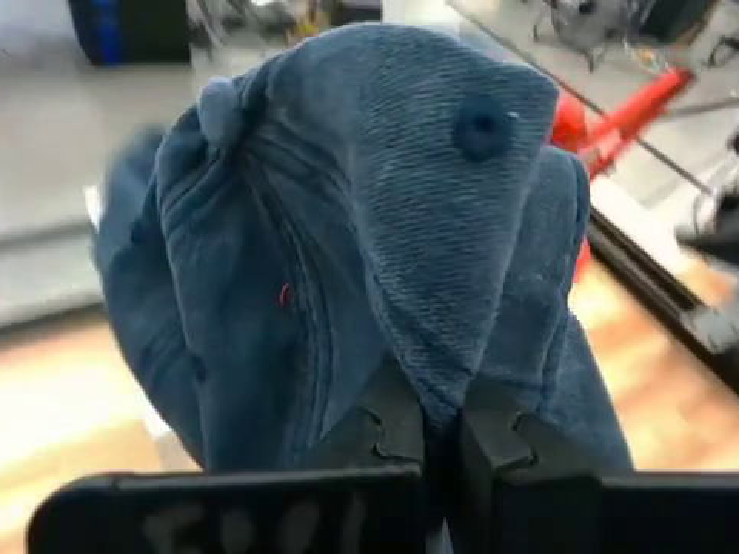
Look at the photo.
Query: What depth would a depth sensor at the camera report for the surface at (570, 190)? I need it in inches. Tell me briefly.
Result: I'd estimate 3.8 inches.
Query: Camera-to-surface at (314, 336) range? I need it in inches. Tell me briefly.
Result: 4.4 inches, roughly.
Query: Which one is farther, camera-wise: the top button seen at (481, 131) or the surface at (725, 434)? Tell me briefly.
Result: The more distant is the surface at (725, 434).
Query: please estimate depth for the surface at (341, 59)
I need it in inches. Tell me briefly.
Result: Its depth is about 3.7 inches.
Query: I wonder if the surface at (410, 343) is further away from the camera than the surface at (290, 285). Yes or no?
Result: no
Query: Depth reading at the surface at (287, 494)? I need it in inches. Tell me briefly.
Result: Looks like 1.4 inches.
Query: Now find how far the surface at (314, 336) is from the top button seen at (481, 131). I need it in inches. Tell me briefly.
Result: approx 2.2 inches
